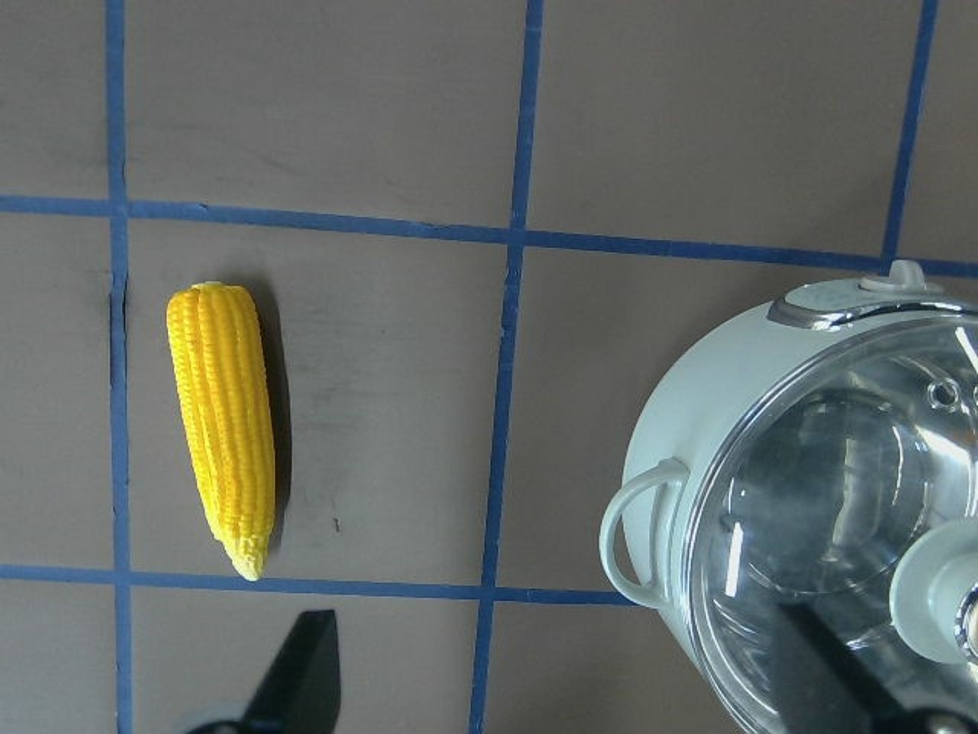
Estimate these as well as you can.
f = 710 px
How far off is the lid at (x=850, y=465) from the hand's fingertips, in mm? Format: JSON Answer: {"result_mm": 341}
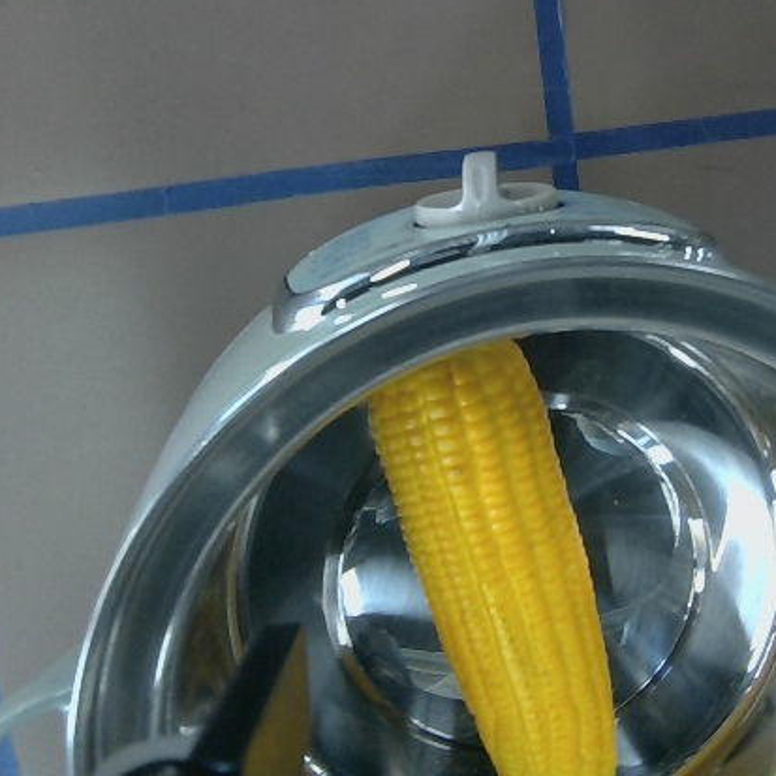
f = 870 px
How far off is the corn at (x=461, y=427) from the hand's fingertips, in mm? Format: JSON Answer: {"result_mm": 82}
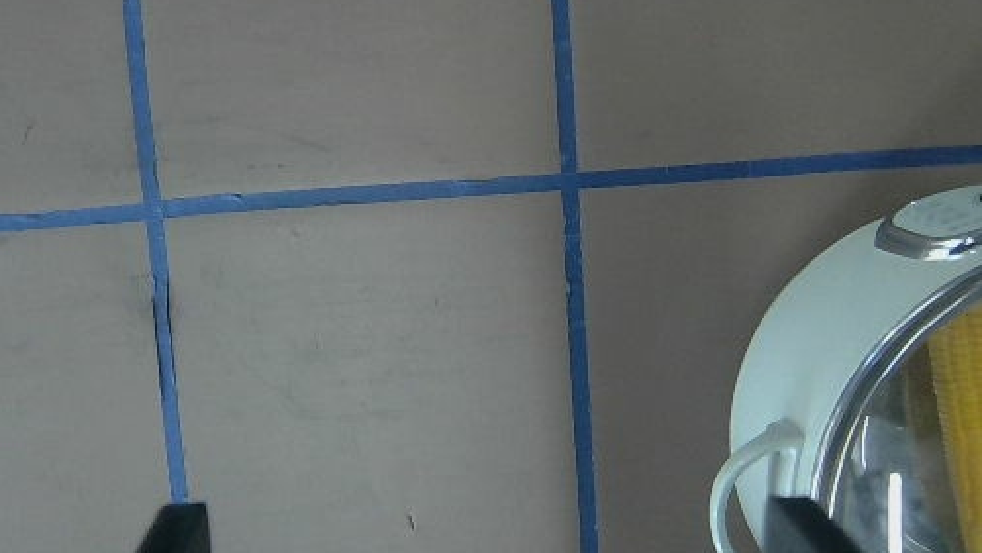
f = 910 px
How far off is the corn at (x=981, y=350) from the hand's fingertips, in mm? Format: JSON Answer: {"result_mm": 349}
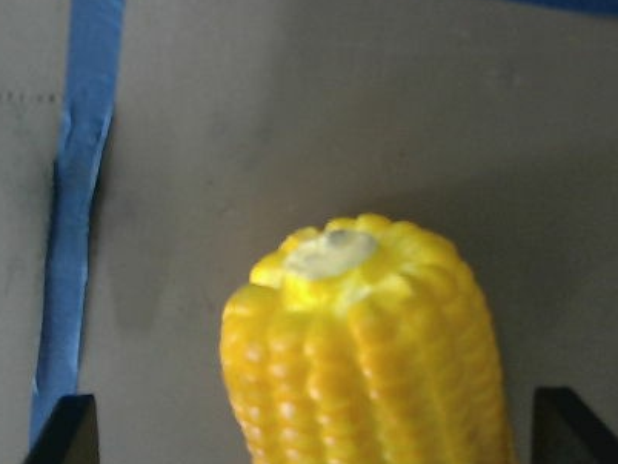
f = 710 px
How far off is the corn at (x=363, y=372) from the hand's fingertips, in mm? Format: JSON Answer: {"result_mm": 52}
